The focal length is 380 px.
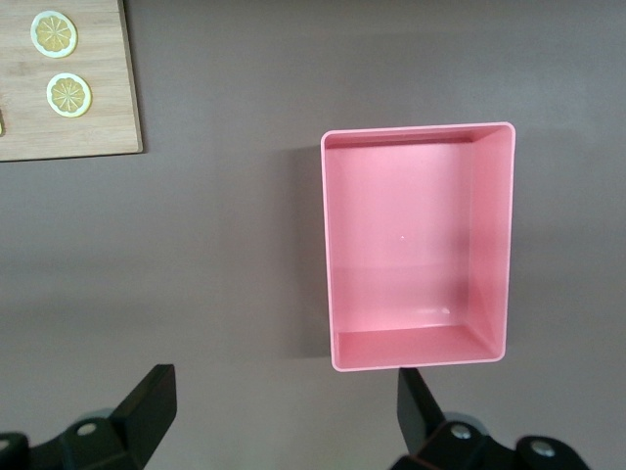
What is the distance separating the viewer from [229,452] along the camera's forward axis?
653 mm

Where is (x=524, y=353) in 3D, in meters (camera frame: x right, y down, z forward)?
(0.350, 0.196, 0.628)

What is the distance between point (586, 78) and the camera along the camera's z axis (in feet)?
1.800

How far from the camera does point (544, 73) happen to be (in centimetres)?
54.7

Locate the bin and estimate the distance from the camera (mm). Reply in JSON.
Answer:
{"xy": [411, 245], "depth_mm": 590}

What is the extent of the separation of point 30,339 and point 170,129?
411 mm

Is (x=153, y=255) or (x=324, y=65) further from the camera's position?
(x=153, y=255)

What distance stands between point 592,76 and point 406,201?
12.70 inches

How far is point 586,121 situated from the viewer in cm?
56.0

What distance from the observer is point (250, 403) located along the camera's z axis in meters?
0.636

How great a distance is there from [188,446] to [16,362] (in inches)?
12.37

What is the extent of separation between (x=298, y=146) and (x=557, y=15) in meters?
0.410

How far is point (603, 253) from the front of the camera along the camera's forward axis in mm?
597

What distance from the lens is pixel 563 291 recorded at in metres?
0.608

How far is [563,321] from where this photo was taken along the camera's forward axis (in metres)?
0.618

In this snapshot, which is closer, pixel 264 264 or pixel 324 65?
pixel 324 65

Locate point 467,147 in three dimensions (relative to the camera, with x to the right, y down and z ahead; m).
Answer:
(0.227, -0.134, 0.565)

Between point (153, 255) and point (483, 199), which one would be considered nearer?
point (483, 199)
